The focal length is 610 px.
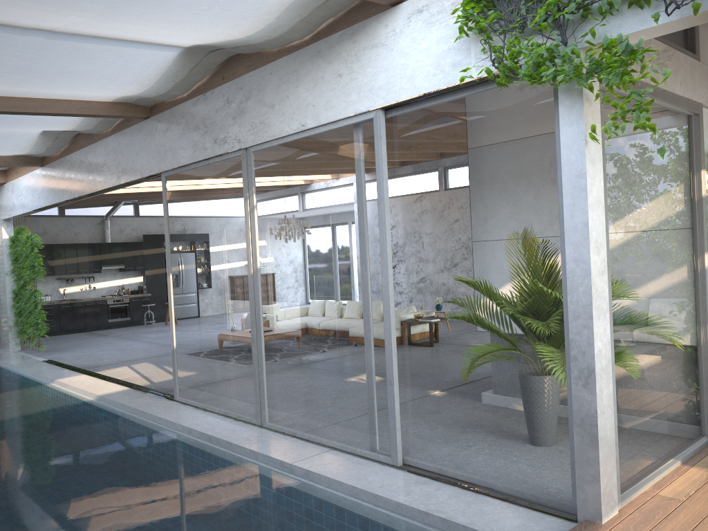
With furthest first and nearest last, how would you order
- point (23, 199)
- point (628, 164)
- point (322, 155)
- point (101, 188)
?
point (23, 199) → point (101, 188) → point (322, 155) → point (628, 164)

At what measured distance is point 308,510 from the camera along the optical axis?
4.12 metres

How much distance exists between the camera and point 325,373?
5261 mm

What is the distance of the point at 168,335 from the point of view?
14.1m

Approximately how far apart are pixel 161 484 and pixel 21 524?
0.97 metres

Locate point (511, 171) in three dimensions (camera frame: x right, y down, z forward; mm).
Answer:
(1008, -601, 3931)

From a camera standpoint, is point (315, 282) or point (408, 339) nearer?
point (408, 339)

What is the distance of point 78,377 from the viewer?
30.6 ft

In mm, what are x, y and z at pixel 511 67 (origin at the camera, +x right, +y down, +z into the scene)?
(937, -1175, 3638)

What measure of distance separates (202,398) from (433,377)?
3.35m

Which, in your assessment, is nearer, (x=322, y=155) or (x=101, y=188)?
(x=322, y=155)

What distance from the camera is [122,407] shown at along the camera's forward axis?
7.37 metres

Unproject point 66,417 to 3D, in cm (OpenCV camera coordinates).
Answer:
(-332, 175, 708)

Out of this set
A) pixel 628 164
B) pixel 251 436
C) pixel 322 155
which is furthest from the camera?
pixel 251 436

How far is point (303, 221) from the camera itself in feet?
17.6

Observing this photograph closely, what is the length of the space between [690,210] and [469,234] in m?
1.89

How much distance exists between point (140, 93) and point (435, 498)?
5185 mm

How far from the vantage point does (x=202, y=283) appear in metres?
6.74

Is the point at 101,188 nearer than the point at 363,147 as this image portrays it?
No

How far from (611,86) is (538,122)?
0.61m

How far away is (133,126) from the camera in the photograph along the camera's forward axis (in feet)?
25.6

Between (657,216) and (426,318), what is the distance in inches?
69.2

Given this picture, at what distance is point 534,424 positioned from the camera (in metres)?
3.89
